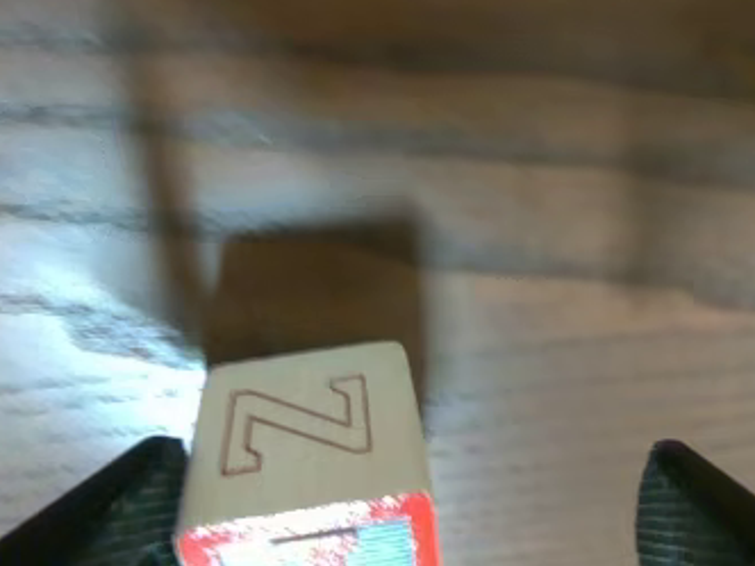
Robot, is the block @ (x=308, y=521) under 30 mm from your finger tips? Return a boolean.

True

